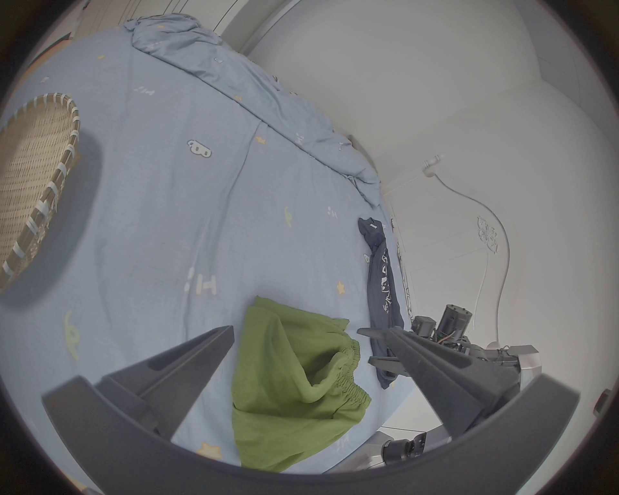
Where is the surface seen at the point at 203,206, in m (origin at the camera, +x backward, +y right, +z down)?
(-0.237, -0.171, -0.067)

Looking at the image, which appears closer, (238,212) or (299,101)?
(238,212)

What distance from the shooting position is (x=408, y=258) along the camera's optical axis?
95.3 centimetres

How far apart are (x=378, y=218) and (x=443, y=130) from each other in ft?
3.768

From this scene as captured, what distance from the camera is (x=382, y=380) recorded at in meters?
0.412

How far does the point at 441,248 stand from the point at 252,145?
104.6 cm

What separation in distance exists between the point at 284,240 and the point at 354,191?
579mm

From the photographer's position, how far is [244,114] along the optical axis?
387 millimetres

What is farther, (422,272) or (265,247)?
(422,272)

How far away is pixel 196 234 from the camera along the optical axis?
217mm

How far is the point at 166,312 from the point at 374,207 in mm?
966

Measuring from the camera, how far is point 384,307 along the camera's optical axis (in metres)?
0.590

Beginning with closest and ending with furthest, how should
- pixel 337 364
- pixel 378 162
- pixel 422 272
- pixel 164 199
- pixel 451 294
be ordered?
pixel 164 199
pixel 337 364
pixel 451 294
pixel 422 272
pixel 378 162

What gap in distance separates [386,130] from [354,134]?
0.319 m

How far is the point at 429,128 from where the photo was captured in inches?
44.04

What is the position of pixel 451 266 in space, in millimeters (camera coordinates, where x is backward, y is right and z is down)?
(-738, 780, 107)

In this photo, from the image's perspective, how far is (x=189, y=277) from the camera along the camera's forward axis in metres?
0.192

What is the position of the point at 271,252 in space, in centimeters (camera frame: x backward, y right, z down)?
(-31.0, -7.1, 0.9)

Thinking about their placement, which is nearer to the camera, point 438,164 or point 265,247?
point 265,247

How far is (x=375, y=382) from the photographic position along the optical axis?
40.0 centimetres

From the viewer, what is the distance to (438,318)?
0.709 metres

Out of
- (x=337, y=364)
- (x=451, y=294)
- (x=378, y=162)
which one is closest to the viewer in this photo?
(x=337, y=364)

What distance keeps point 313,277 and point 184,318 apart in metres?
0.259
